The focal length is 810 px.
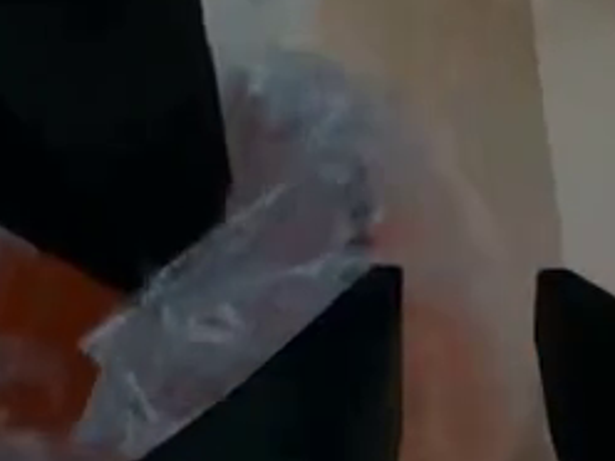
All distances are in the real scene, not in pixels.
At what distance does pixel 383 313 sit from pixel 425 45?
210 mm

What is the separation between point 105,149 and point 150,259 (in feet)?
0.07

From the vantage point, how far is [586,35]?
0.838 feet

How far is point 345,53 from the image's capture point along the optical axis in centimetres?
29.7

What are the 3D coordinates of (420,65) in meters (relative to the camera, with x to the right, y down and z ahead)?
(0.040, -0.059, 0.279)

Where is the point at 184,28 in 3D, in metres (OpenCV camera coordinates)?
(-0.017, -0.029, 0.114)

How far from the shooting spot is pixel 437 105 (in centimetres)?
26.8

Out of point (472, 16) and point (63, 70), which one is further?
point (472, 16)

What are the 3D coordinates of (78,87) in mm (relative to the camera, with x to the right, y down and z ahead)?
(-29, -18, 104)

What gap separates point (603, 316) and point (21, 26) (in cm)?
7.4

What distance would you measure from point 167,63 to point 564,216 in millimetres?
150

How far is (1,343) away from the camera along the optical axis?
15.0cm

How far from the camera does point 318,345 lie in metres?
0.08

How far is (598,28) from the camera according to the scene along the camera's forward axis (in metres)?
0.26

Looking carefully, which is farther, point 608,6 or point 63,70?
point 608,6

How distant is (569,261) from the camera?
0.22m

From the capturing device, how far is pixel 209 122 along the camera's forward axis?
0.414 feet

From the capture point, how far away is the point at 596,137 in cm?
23.7

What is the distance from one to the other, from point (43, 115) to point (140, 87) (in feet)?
0.05
